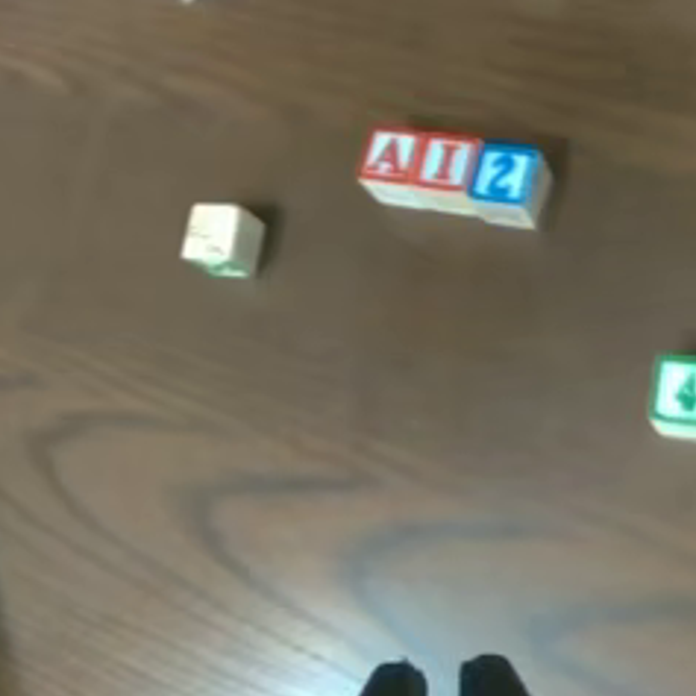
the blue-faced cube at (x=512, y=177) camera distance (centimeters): 45.2
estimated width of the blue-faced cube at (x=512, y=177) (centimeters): 3.9
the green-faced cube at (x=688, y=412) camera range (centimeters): 40.0
